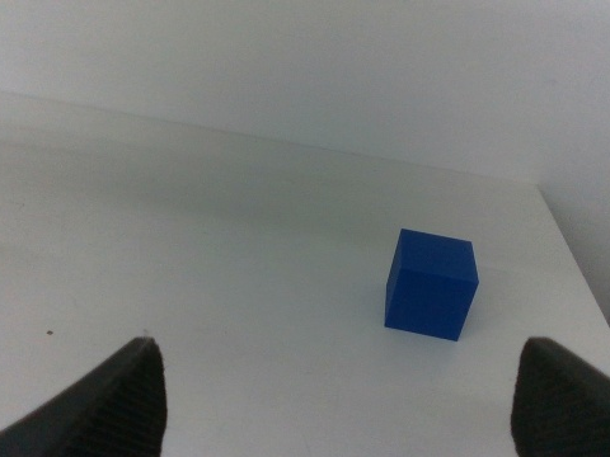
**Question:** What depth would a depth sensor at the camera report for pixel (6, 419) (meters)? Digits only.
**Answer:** 0.282

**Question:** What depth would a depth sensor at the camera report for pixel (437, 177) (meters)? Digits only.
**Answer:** 0.614

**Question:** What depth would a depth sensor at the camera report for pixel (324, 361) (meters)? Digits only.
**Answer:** 0.350

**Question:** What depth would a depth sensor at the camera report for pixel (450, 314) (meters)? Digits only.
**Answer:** 0.370

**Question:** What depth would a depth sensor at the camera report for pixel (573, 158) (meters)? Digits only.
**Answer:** 0.606

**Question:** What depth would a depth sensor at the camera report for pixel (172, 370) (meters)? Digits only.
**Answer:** 0.325

